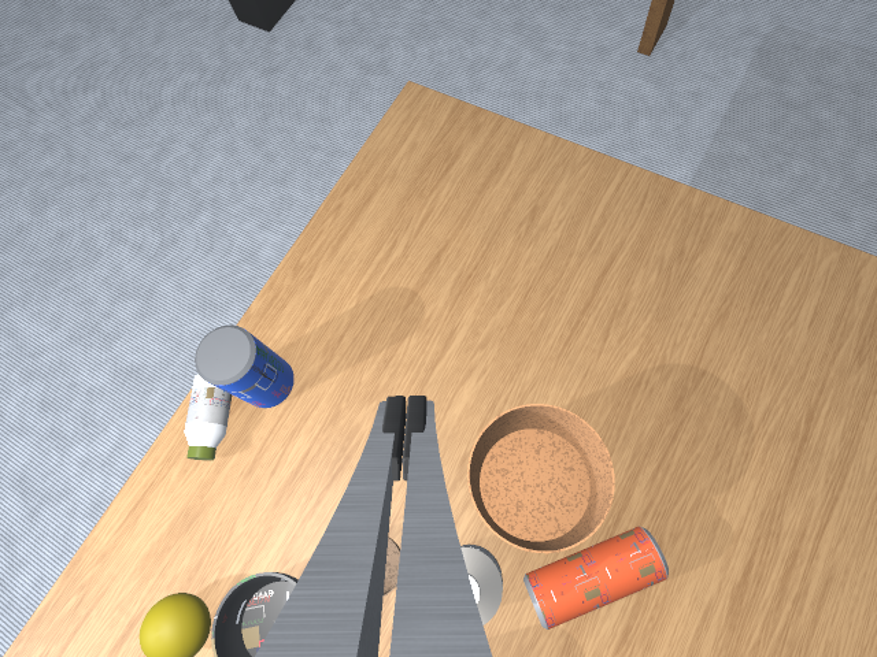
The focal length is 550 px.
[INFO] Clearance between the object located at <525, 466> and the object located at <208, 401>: 11.7 inches
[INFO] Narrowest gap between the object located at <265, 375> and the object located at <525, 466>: 9.4 inches
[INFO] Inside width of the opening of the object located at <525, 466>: 5.2 inches
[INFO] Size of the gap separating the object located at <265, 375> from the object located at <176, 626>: 8.2 inches
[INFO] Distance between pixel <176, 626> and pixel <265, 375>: 10.2 inches
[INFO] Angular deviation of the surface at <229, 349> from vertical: 90 degrees
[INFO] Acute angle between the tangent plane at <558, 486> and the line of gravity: 90 degrees
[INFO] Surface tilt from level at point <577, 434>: 86 degrees
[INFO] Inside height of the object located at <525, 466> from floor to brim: 3.8 inches
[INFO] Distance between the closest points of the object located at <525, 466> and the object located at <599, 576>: 0.5 inches
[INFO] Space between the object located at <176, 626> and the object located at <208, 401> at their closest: 5.5 inches
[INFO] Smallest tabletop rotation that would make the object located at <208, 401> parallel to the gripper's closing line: 87 degrees
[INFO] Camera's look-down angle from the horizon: 69 degrees
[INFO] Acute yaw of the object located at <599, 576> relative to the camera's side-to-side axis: 21 degrees
